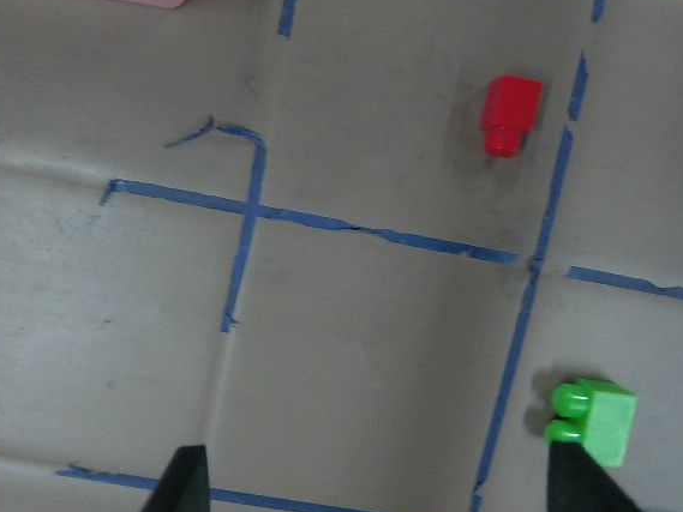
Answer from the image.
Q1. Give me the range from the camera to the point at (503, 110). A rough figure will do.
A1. about 41 cm

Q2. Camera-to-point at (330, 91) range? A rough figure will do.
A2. about 43 cm

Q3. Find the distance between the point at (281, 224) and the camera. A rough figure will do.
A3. about 44 cm

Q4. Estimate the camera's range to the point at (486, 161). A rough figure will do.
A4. about 45 cm

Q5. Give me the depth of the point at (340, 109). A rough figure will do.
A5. about 43 cm

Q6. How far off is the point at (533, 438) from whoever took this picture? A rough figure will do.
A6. about 48 cm

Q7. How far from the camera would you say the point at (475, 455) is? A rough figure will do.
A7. about 48 cm

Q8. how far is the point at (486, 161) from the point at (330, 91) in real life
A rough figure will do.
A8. about 14 cm

